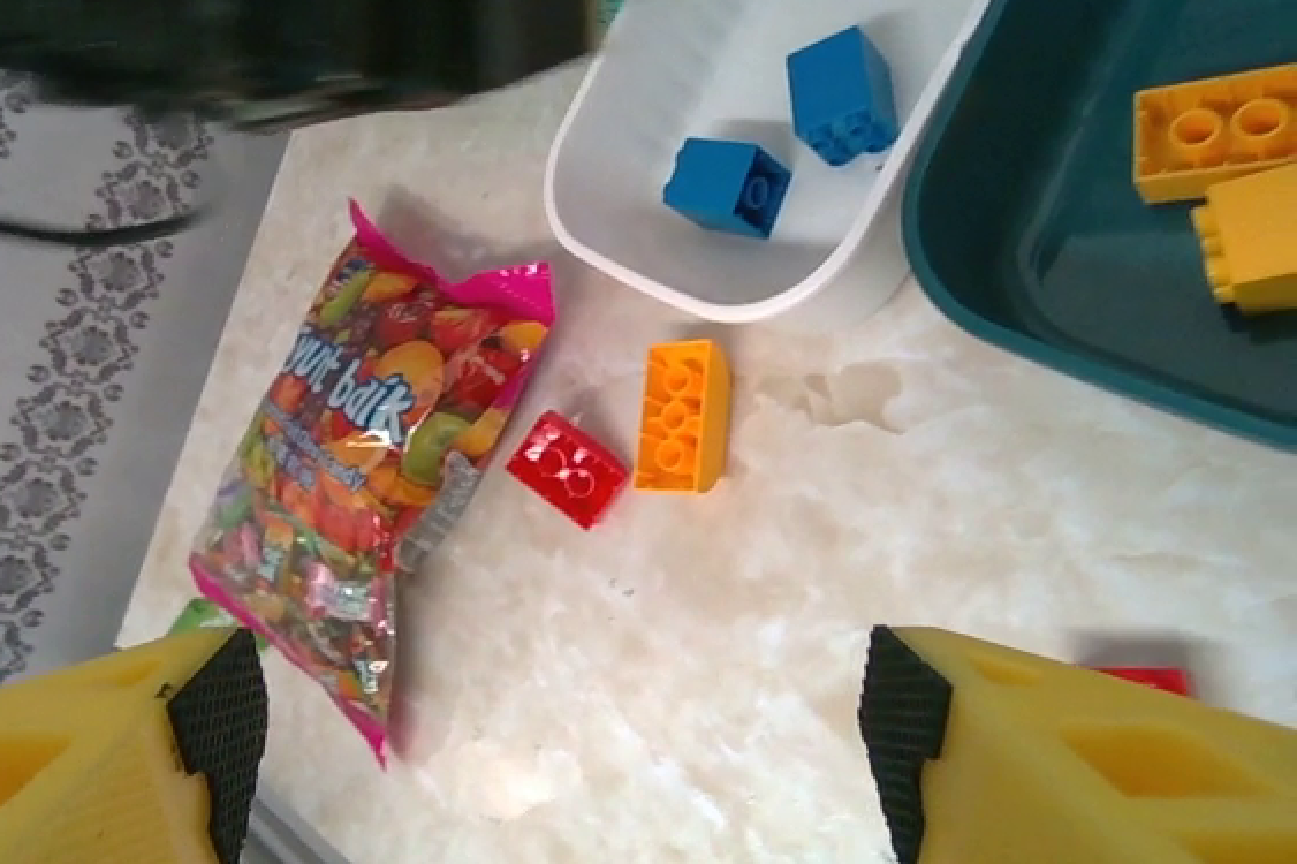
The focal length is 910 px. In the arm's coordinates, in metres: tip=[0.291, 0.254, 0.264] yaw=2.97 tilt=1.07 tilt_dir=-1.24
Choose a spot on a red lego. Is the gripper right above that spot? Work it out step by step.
Red lego: pixel (563, 464)
Going straight down, the gripper lands at: (1112, 713)
Offset right in the image ≈ -0.193 m
Offset up in the image ≈ 0.109 m
Image right, in the arm's axes = (cos(yaw), sin(yaw)) = (cos(2.97), sin(2.97)) = (-0.985, 0.171)
Image up, in the arm's axes = (-sin(yaw), cos(yaw)) = (-0.171, -0.985)
Move = offset right * image right + offset up * image up = -0.193 * (-0.985, 0.171) + 0.109 * (-0.171, -0.985) = (0.171, -0.140) m
Goal = tip + move = (0.291, 0.254) + (0.171, -0.140) = (0.462, 0.114) m
Distance to move = sqrt(0.171^2 + (-0.140)^2) = 0.221 m
Lined up (within 0.02 m)? 0.221 >= 0.02, so no
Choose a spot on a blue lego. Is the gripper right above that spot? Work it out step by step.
Blue lego: pixel (844, 114)
Going straight down, the gripper lands at: (1112, 713)
Offset right in the image ≈ -0.037 m
Offset up in the image ≈ 0.216 m
Image right, in the arm's axes = (cos(yaw), sin(yaw)) = (cos(2.97), sin(2.97)) = (-0.985, 0.171)
Image up, in the arm's axes = (-sin(yaw), cos(yaw)) = (-0.171, -0.985)
Move = offset right * image right + offset up * image up = -0.037 * (-0.985, 0.171) + 0.216 * (-0.171, -0.985) = (0.000, -0.219) m
Goal = tip + move = (0.291, 0.254) + (0.000, -0.219) = (0.291, 0.035) m
Distance to move = sqrt(0.000^2 + (-0.219)^2) = 0.219 m
Lined up (within 0.02 m)? 0.219 >= 0.02, so no
